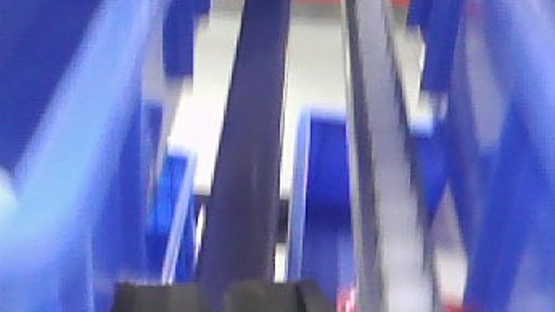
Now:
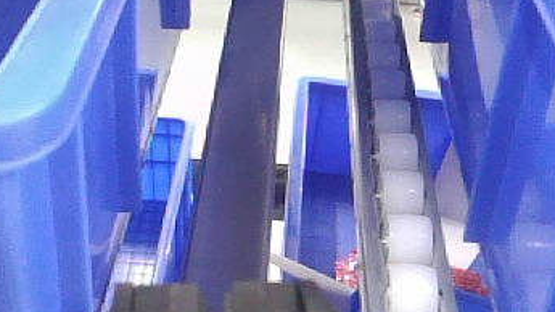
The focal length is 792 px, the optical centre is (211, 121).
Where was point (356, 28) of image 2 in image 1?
[356, 84]
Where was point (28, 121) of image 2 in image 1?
[45, 265]
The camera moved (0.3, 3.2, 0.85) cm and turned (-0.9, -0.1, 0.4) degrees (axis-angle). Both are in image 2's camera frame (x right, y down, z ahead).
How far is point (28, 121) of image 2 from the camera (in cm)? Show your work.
Match in image 1: (45, 265)
Lens distortion: small
Without the rotation = (45, 265) rotated by (0.9, 0.1, -0.4) degrees = (48, 253)
Shift in y = 253 - 121 = 132 px
Pixels from centre = 253 - 121 = 132 px
Depth = (focal length * move down - pixels from centre * move ahead) / shift = (792 * 3.2 - 132 * 0.85) / 132 = (2534.4 - 112.2) / 132 = 2422.2 / 132 = 18.3 cm
